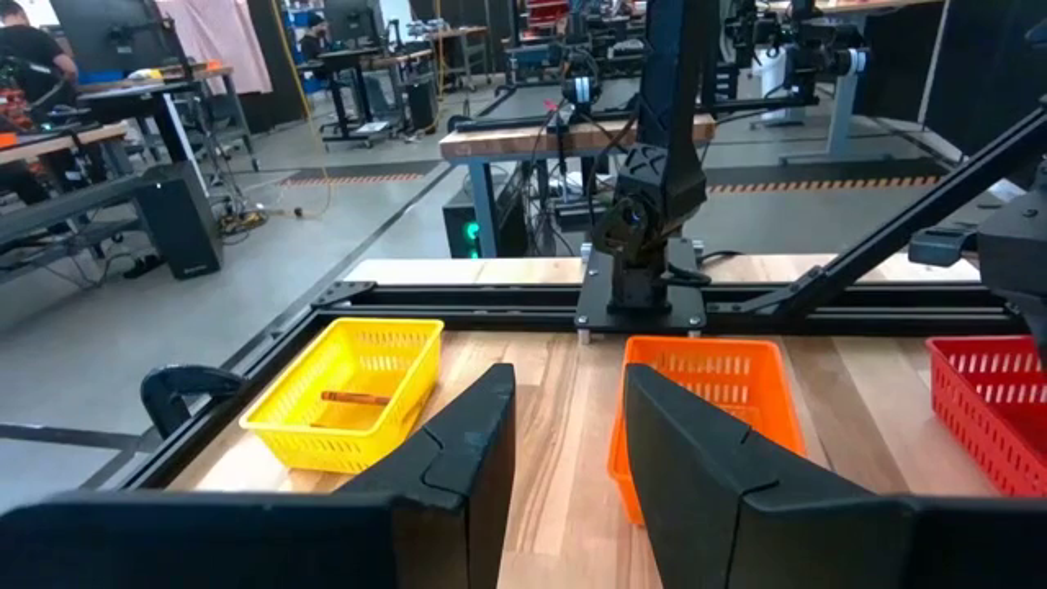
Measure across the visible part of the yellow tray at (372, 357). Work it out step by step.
Actual size ≈ 16.3 cm
Edge pixels: (288, 465), (421, 321)
Apparent size = √((421 − 288)² + (465 − 321)²) = 196 px
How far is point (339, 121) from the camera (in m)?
5.87
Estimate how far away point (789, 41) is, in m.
1.48
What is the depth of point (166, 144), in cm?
367.1
